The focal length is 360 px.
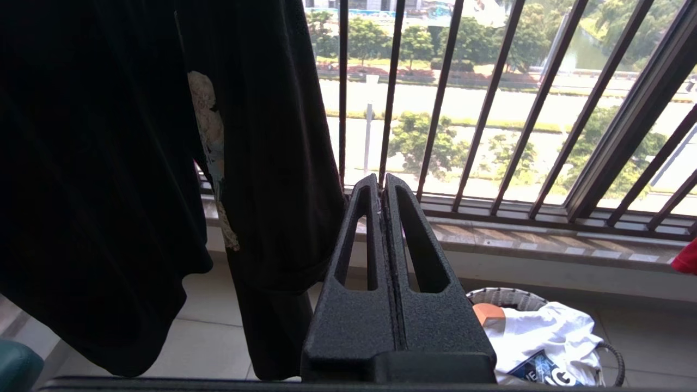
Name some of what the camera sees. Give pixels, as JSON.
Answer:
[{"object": "white garment", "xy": [544, 338]}, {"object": "black T-shirt", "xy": [136, 164]}]

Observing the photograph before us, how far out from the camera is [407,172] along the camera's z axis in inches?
49.47
